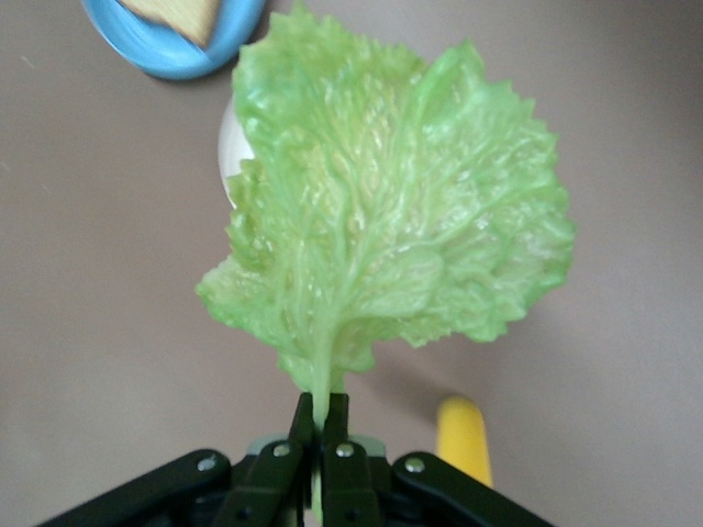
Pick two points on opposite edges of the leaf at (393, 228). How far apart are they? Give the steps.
True span ≈ 10.3 cm
Opposite edges: (231, 200), (570, 260)
Apparent span = √((570 - 231)² + (260 - 200)²) = 344 px
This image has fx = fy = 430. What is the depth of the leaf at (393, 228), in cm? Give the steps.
Depth = focal length × true span / apparent span = 430 × 10.3 / 344 = 12.9 cm
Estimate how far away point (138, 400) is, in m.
0.561
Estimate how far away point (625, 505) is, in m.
0.442
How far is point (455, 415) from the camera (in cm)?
38.6
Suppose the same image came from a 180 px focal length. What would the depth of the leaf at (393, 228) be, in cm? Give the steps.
Depth = focal length × true span / apparent span = 180 × 10.3 / 344 = 5.4 cm
